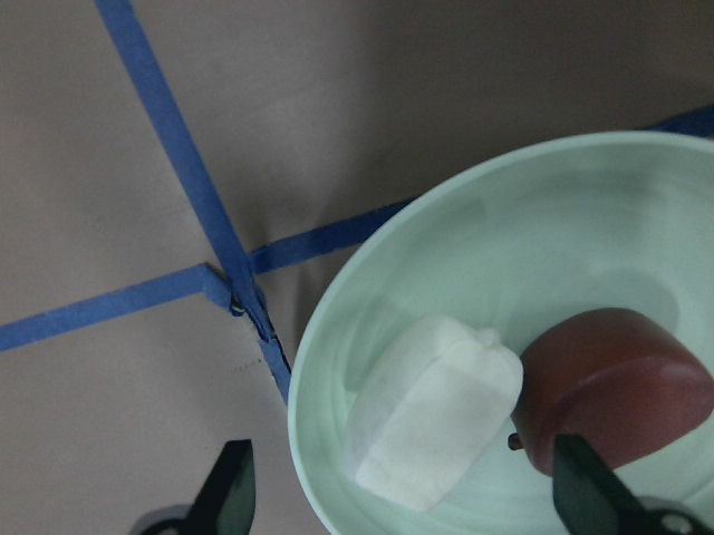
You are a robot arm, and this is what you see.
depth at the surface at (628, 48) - 16cm
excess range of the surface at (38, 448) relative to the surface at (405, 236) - 5cm
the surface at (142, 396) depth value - 20cm
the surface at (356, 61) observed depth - 16cm
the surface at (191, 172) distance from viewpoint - 17cm
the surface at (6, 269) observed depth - 18cm
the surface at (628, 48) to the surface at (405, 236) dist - 9cm
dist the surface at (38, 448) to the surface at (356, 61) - 20cm
